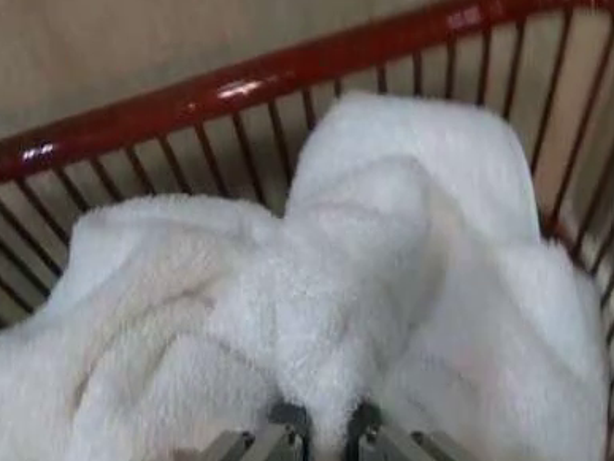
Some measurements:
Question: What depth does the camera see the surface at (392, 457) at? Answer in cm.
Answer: 16.1 cm.

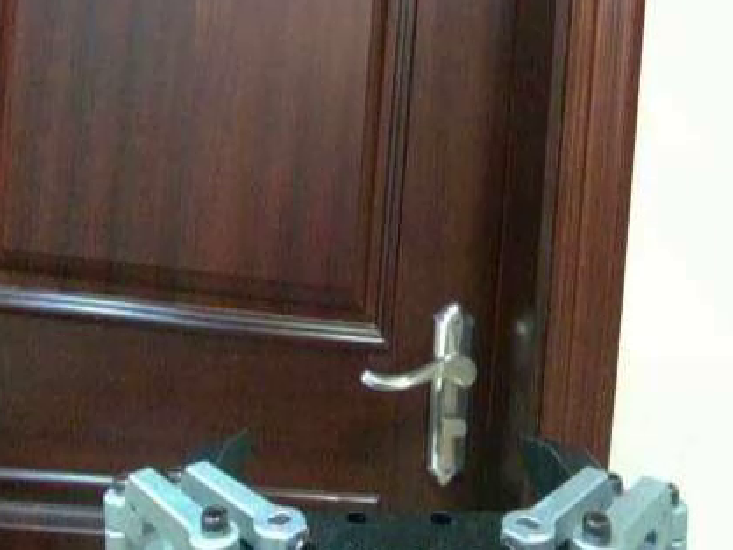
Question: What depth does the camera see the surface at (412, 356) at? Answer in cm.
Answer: 60.3 cm.

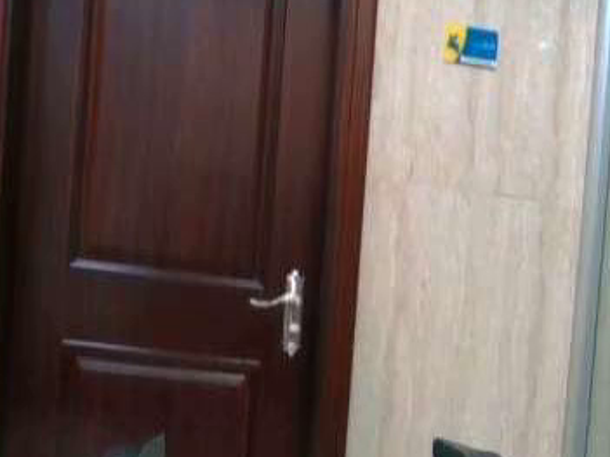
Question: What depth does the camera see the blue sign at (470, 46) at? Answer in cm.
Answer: 125.1 cm.

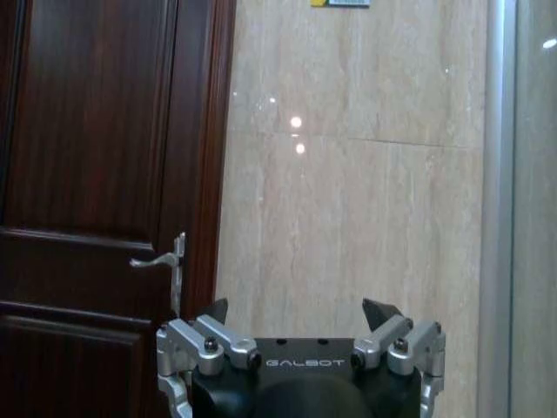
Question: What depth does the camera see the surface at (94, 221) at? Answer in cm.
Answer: 69.0 cm.

